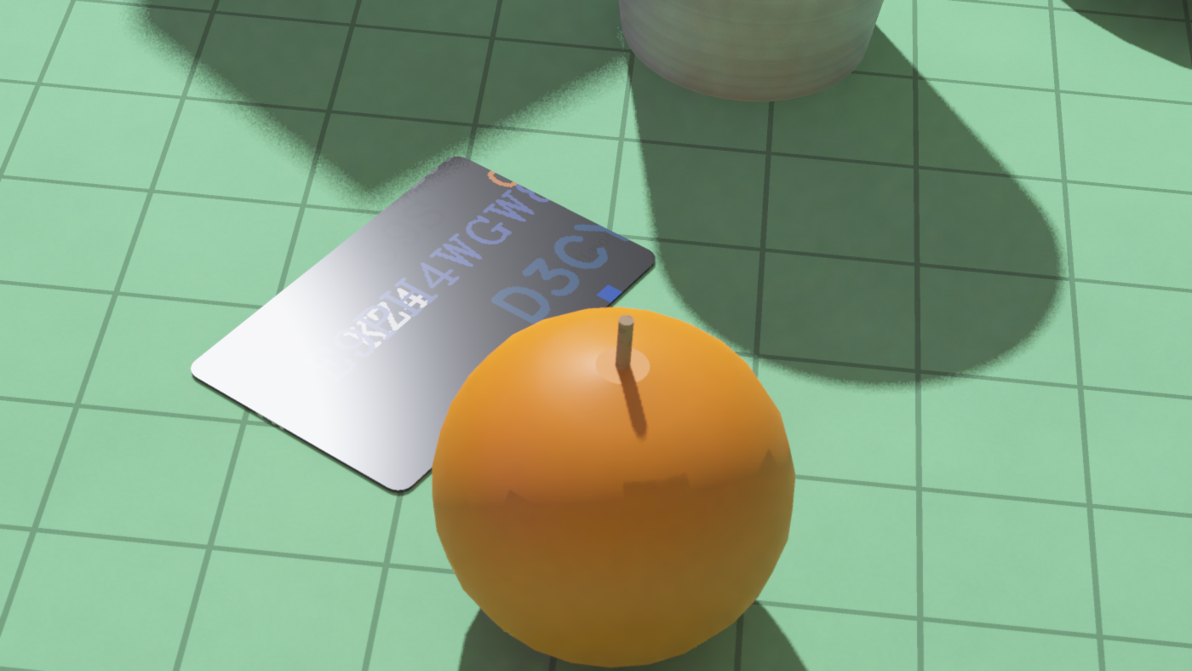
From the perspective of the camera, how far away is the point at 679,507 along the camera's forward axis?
1.303 feet

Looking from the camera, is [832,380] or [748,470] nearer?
[748,470]

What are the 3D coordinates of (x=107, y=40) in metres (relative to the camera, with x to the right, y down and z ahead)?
(-0.110, -0.067, 0.558)

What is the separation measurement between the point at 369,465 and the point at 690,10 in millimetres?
135

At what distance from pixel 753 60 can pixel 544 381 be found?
16.0 centimetres

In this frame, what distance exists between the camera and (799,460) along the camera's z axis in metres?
0.47

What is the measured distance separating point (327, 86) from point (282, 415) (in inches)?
4.10

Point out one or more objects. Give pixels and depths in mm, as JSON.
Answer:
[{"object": "card", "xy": [415, 316], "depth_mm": 496}]

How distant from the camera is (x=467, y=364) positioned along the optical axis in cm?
48.6

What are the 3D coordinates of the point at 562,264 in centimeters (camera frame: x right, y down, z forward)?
(-0.7, -1.5, 50.9)

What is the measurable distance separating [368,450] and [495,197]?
79 millimetres

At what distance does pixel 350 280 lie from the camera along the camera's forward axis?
1.649 ft

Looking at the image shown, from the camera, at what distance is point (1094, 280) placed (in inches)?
20.28

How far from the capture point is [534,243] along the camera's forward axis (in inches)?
20.23

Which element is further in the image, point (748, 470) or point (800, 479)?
point (800, 479)

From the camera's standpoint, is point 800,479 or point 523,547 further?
point 800,479

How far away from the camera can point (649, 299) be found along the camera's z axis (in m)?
0.50

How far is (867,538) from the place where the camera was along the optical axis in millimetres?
459
